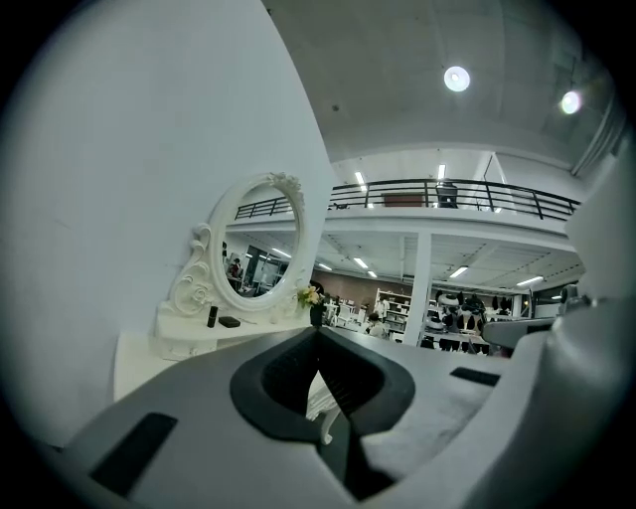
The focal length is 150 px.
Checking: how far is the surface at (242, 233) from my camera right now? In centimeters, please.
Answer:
about 60.9cm
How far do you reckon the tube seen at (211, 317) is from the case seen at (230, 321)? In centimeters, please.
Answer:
about 8.7cm
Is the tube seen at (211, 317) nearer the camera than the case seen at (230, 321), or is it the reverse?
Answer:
the tube
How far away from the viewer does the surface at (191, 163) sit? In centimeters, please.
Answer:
about 35.1cm
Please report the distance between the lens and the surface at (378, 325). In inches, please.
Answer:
about 114.1in
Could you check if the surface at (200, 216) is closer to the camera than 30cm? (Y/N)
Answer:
N
